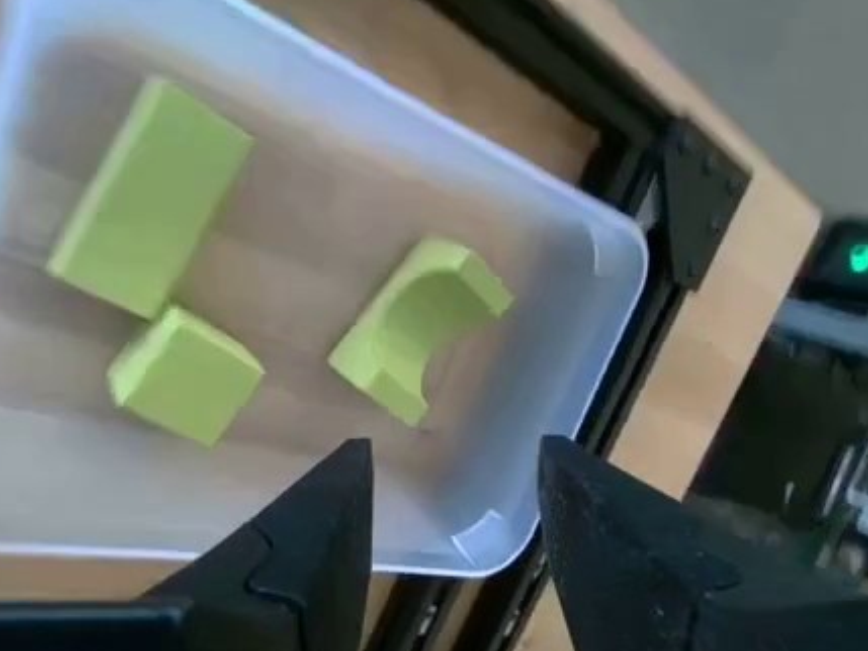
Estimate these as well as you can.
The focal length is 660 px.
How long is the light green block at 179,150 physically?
approximately 61 millimetres

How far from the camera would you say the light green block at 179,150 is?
approximately 182 millimetres

